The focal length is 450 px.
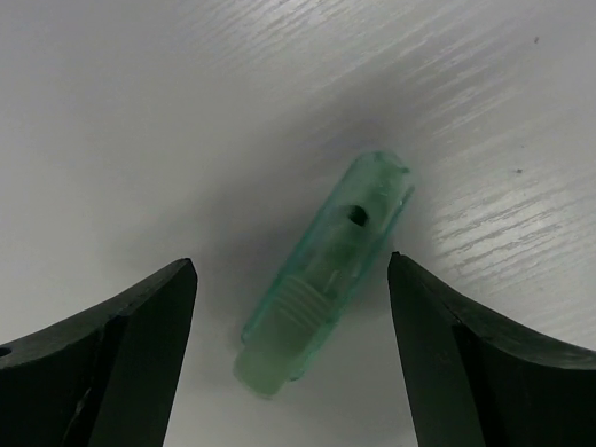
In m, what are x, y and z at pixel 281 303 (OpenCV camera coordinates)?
(-0.006, 0.027, 0.154)

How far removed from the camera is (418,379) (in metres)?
0.112

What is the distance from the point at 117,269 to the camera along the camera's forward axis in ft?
0.557

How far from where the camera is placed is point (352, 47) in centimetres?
13.4

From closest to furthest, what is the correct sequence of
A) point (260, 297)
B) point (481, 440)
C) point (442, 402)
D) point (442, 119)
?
1. point (481, 440)
2. point (442, 402)
3. point (442, 119)
4. point (260, 297)

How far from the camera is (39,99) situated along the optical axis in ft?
0.491

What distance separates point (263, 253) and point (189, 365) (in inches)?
2.30

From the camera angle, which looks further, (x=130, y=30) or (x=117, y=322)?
(x=130, y=30)

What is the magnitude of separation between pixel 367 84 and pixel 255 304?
8.6cm

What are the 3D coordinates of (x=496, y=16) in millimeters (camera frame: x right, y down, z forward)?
(58, -60, 127)

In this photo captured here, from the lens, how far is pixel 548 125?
136 millimetres

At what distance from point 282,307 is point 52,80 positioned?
0.350ft

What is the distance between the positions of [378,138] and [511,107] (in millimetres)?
41

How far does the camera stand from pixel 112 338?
0.088m

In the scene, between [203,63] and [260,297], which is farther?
[260,297]

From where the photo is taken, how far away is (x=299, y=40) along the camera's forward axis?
0.135m

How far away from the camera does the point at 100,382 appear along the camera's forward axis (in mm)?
83

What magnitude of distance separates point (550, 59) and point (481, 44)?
0.021 metres

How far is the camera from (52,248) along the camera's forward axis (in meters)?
0.169

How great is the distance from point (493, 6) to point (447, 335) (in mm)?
96

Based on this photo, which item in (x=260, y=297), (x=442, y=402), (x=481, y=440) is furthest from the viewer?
(x=260, y=297)

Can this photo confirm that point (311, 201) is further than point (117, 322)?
Yes

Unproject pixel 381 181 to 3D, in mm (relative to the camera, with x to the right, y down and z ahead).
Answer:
(27, -13, 144)
